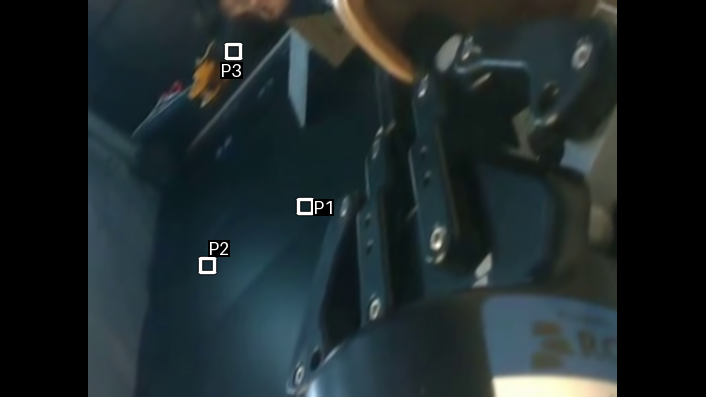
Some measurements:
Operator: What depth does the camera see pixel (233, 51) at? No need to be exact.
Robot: around 1.9 metres
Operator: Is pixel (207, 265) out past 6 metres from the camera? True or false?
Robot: false
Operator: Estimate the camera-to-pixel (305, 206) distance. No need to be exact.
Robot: around 3.2 metres
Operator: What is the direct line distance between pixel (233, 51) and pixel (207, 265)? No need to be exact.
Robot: around 1.8 metres
